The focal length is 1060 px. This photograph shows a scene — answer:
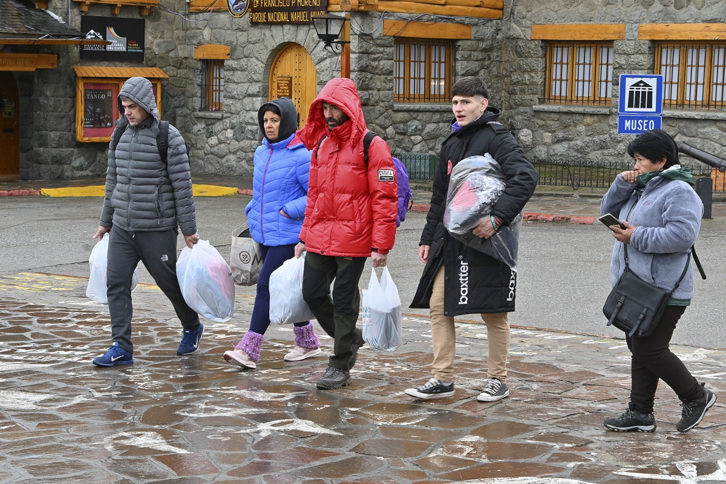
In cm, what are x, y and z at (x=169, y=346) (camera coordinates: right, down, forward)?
(-141, 76, 771)

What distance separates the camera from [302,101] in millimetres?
20953

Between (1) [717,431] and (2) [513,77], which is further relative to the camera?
(2) [513,77]

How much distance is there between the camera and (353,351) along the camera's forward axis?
260 inches

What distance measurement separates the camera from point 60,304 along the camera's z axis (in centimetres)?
932

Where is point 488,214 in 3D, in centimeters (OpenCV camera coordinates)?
(69, -15, 584)

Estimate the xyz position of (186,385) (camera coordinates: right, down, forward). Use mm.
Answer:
(-1087, 883, 6531)

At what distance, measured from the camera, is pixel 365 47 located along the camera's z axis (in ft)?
65.1

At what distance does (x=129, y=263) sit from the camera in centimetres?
715

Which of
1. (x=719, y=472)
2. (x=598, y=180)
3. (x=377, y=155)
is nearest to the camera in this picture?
(x=719, y=472)

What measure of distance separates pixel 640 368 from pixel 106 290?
364cm

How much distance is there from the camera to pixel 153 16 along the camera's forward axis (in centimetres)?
2222

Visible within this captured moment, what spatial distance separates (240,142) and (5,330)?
14.0m

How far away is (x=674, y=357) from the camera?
544 cm

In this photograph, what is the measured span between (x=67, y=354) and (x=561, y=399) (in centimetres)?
342

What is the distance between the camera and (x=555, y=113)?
850 inches

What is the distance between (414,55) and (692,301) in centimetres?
1244

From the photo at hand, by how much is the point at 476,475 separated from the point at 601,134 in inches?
670

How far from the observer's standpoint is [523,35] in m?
21.8

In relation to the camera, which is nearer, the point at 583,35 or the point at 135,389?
the point at 135,389

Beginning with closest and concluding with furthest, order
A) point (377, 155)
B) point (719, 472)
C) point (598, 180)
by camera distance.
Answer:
point (719, 472)
point (377, 155)
point (598, 180)

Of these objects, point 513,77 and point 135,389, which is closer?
point 135,389

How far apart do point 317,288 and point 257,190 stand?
0.96 metres
